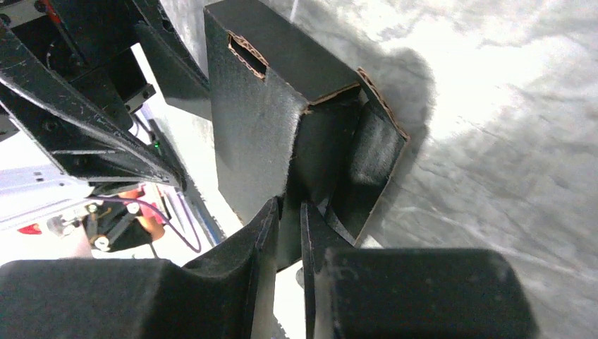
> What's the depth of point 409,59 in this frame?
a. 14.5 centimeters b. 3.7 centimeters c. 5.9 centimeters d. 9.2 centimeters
d.
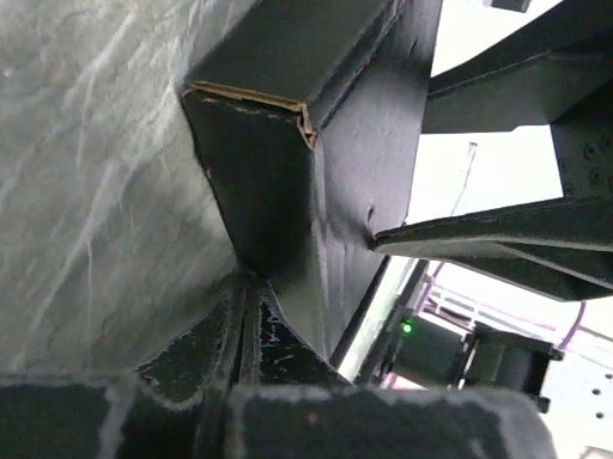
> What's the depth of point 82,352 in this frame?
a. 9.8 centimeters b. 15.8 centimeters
a.
